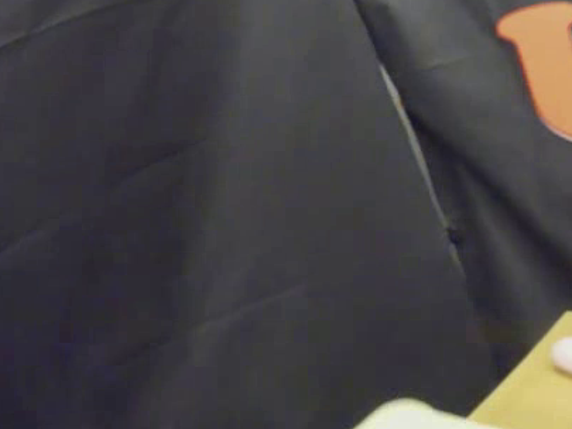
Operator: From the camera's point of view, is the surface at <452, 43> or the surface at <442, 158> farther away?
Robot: surface at <442, 158>
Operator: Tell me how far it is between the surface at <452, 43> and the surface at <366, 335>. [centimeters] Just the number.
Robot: 68.8
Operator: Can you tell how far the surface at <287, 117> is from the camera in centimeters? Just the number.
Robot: 83.5
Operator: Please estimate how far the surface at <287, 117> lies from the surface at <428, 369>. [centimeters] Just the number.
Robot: 67.0
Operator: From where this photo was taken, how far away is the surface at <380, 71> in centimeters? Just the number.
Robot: 88.0
